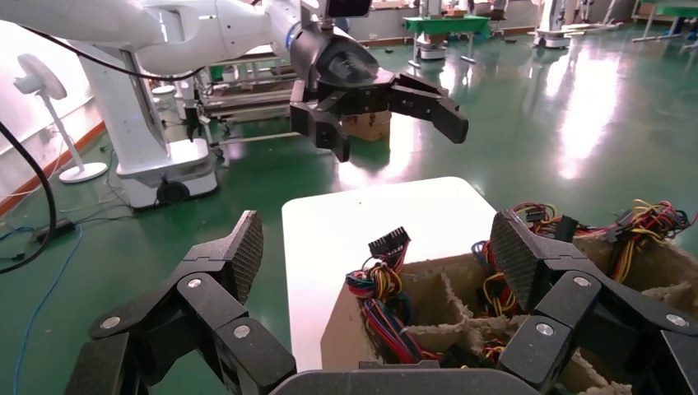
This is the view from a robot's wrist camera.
Question: How far is the surface at x=648, y=89 from where the picture was taken? Answer in a sentence.
Answer: From the viewpoint of this photo, the surface at x=648, y=89 is 3.48 m away.

Question: Range to the surface at x=479, y=72? Answer in a sentence.
Answer: The camera is separated from the surface at x=479, y=72 by 4.21 m.

Question: For this image, determine the depth of the surface at x=435, y=93. Answer in a sentence.
Answer: Relative to the camera, the surface at x=435, y=93 sits at a depth of 0.32 m.

Question: Let me know the depth of the surface at x=266, y=165. Answer in a sentence.
Answer: From where the picture was taken, the surface at x=266, y=165 is about 2.55 m away.

